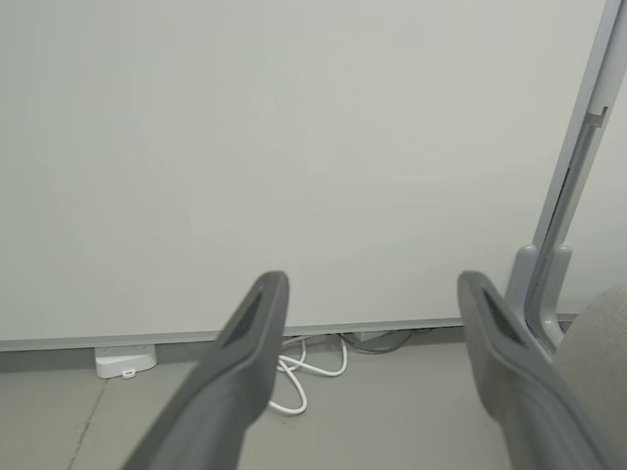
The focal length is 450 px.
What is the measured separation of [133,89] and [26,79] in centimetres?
12.1

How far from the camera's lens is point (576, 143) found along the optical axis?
719mm

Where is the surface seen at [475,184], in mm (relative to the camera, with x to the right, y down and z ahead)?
(272, -85, 727)

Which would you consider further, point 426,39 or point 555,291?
point 555,291

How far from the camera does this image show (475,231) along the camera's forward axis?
76.8 cm

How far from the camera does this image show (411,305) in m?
0.82

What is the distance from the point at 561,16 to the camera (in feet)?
2.04

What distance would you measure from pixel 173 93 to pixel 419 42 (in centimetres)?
34.0

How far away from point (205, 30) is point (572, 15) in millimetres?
523

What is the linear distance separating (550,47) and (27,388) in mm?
980

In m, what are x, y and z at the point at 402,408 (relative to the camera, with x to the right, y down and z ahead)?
(0.152, 0.299, 0.743)

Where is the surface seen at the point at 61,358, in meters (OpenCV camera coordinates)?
(-0.435, 0.217, 0.841)

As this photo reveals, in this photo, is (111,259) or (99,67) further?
(111,259)

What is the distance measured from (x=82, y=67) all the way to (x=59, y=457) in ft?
1.71

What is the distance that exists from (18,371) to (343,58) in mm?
730

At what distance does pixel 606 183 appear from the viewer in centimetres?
75.2

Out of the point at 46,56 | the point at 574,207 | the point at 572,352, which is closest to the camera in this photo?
the point at 572,352

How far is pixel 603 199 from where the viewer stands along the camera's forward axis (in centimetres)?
76.8

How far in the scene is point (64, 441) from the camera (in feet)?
2.24

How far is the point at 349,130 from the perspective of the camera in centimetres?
66.8

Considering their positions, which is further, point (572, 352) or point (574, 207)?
point (574, 207)

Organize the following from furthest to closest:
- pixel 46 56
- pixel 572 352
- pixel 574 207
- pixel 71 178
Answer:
pixel 574 207 > pixel 71 178 > pixel 46 56 > pixel 572 352

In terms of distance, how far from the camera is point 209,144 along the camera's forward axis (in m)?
0.66
